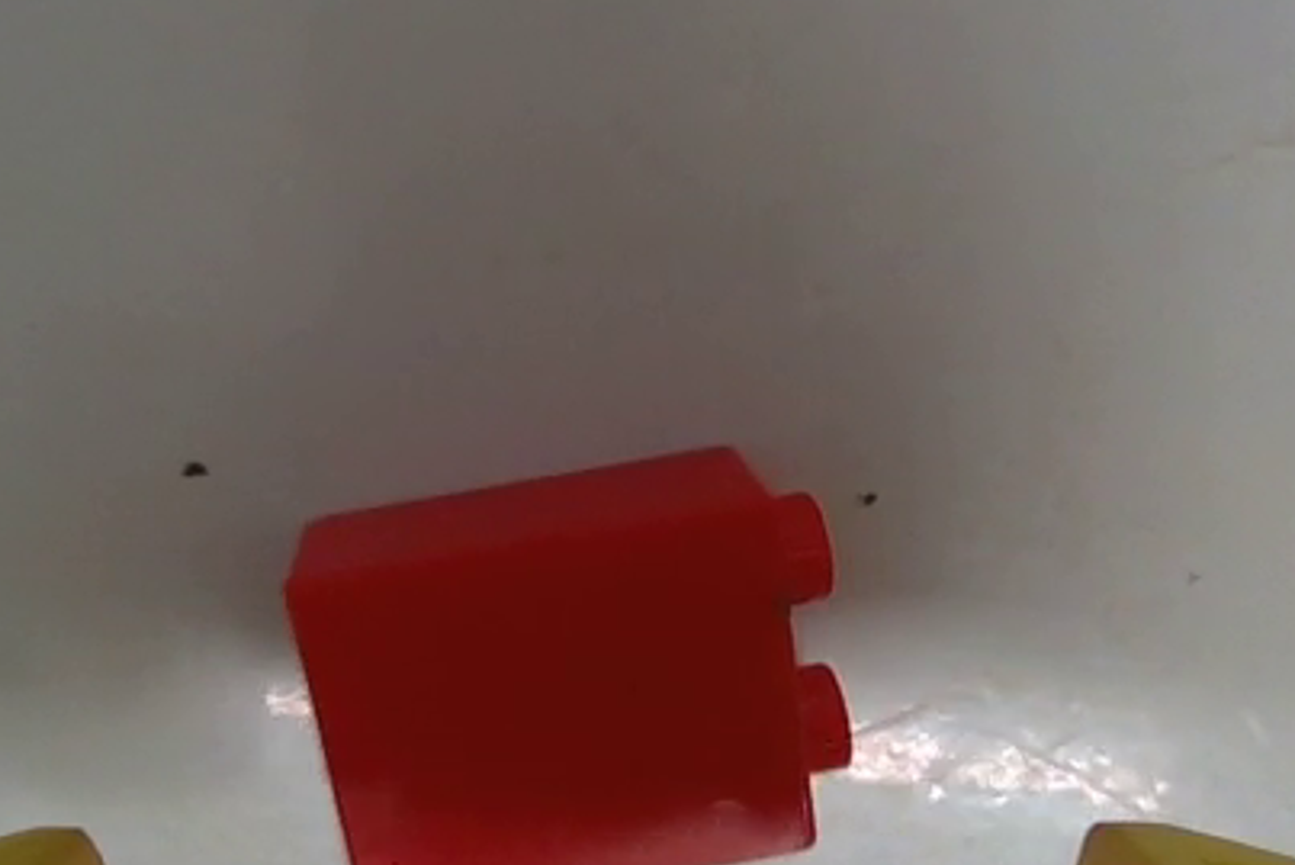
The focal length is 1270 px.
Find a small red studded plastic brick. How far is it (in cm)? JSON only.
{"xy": [560, 696], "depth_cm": 9.8}
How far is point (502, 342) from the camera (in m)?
0.107
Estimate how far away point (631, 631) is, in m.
0.097
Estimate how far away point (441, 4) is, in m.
0.100
